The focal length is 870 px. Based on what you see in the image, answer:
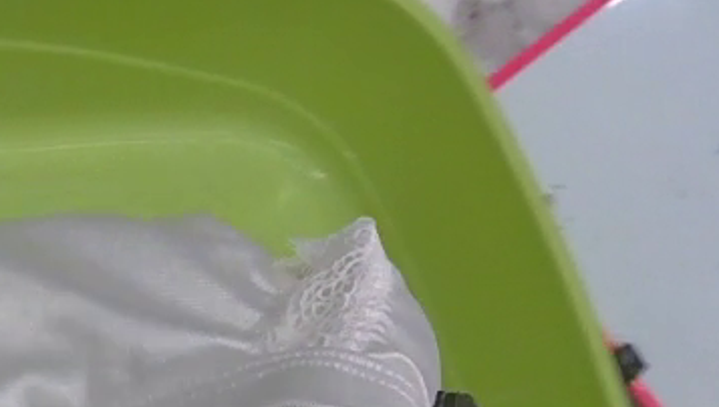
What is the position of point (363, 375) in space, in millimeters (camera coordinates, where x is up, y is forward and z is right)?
(-27, 134, 1)

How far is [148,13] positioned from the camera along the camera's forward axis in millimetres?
297

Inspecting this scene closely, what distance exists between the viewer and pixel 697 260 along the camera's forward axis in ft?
1.16

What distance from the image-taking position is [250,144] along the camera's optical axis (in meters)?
0.34

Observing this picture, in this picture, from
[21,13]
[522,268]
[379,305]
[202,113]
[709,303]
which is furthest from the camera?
[709,303]

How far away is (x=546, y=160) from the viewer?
0.35m

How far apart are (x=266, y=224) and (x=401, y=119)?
6.4cm

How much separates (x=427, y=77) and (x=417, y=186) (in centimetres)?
4.2

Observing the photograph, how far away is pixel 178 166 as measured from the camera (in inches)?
12.88

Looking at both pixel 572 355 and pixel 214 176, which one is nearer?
pixel 572 355

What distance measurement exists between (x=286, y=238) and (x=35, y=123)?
93 millimetres

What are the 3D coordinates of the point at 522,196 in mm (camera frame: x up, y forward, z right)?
(2, 298, 56)

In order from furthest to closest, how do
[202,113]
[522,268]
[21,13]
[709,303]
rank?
[709,303]
[202,113]
[522,268]
[21,13]

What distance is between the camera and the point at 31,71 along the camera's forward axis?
29.5 centimetres

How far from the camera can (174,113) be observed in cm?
32.7

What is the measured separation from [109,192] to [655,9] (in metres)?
0.23

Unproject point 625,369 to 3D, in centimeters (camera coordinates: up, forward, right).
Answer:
(-6.7, 34.0, 10.8)

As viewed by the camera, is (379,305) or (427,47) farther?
(427,47)

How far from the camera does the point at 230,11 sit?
302 mm

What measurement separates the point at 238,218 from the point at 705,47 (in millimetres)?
206

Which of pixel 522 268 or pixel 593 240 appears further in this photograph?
pixel 593 240

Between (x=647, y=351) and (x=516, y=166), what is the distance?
11.0 cm

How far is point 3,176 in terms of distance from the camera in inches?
11.69
